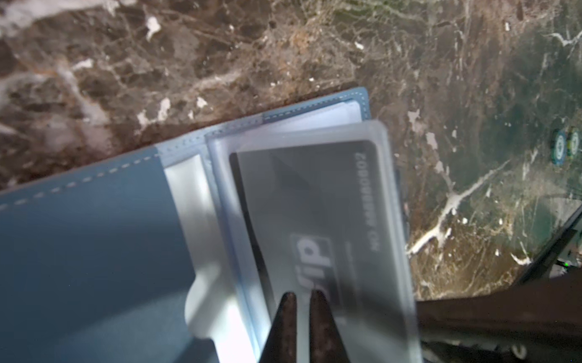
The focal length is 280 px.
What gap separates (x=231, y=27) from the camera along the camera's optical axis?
0.330ft

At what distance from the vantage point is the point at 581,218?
15.78 inches

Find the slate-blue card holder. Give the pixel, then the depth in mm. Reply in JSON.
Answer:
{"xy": [37, 272], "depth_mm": 77}

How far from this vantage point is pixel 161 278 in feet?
0.31

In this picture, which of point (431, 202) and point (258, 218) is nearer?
point (258, 218)

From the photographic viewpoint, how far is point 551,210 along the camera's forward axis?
32.9cm

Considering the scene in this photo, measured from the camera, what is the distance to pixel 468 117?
0.664 ft

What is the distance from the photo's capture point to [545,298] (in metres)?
0.08

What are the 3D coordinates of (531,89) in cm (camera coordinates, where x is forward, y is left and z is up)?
(26.2, -23.8, 8.5)

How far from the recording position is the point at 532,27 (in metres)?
0.25

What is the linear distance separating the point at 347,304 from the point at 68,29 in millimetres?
113

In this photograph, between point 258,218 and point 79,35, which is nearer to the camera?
point 79,35

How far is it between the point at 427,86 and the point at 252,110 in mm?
122

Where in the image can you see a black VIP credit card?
(311, 198)

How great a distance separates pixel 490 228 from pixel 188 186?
255 millimetres

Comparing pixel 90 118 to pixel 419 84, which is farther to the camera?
pixel 419 84

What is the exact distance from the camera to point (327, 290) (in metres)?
0.10

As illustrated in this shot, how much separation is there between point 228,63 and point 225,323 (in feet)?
0.30

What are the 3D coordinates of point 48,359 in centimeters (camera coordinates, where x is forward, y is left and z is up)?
(8.1, 6.3, -4.3)
